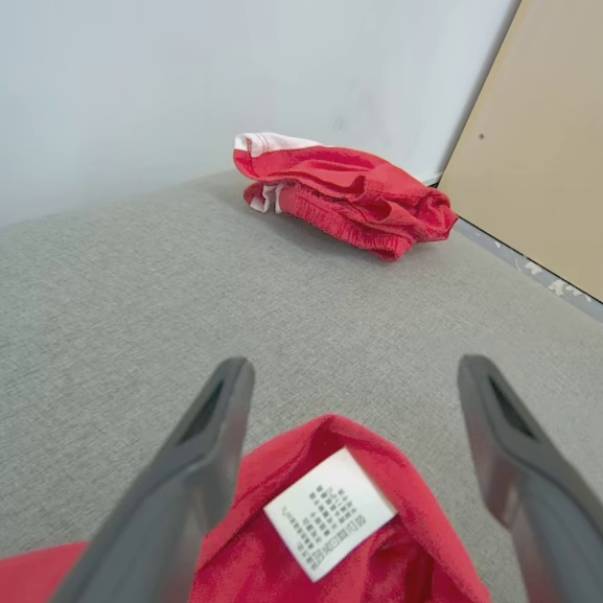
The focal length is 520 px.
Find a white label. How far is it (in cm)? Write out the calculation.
Position in the image: (327, 511)
Edges: (286, 547), (371, 479)
Size in the image = √((371 - 286)² + (547 - 479)²) = 109 px
Physical size ≈ 2.9 cm
Distance = focal length × physical size / size in the image = 520 × 2.9 / 109 = 13.8 cm
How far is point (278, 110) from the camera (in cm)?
73.4
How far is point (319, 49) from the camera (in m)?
0.722
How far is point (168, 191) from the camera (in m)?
0.439
